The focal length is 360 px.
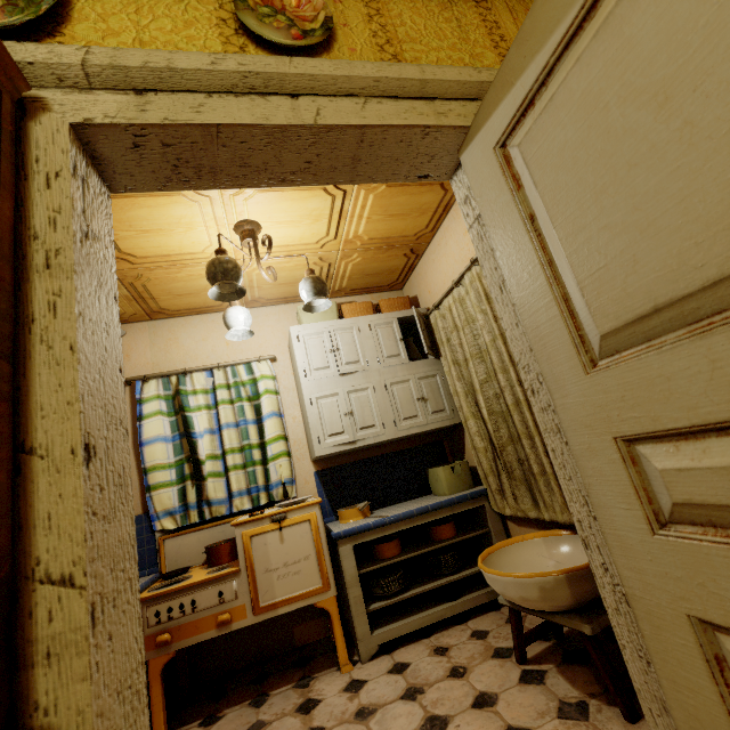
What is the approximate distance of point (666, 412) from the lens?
717 millimetres

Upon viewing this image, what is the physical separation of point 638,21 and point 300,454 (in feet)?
10.4

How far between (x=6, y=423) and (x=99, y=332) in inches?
10.5

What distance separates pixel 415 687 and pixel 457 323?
2299 millimetres

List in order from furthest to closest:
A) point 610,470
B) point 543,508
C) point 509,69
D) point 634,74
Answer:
point 543,508
point 509,69
point 610,470
point 634,74

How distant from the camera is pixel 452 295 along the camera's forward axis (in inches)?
113

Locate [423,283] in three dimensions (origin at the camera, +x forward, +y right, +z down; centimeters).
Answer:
(351, 57, -79)

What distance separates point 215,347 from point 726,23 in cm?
349

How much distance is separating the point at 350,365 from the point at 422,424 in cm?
79

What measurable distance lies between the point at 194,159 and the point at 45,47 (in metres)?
0.36

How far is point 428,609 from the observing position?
260 cm

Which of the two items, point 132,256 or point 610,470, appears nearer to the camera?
point 610,470

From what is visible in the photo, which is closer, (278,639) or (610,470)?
(610,470)

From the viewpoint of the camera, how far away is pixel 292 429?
3.34 m

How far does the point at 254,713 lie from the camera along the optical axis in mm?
2131

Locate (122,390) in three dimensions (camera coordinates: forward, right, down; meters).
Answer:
(0.89, -0.59, 0.06)

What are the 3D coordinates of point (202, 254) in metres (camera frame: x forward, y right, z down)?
(2.67, -1.19, -0.80)

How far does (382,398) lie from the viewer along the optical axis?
3102 mm

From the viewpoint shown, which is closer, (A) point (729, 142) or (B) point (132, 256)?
(A) point (729, 142)

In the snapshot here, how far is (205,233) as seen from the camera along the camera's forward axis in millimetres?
2461

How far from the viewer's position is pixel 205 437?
3.06m

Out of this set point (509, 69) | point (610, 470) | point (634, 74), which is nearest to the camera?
point (634, 74)

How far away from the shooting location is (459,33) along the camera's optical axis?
4.33 feet
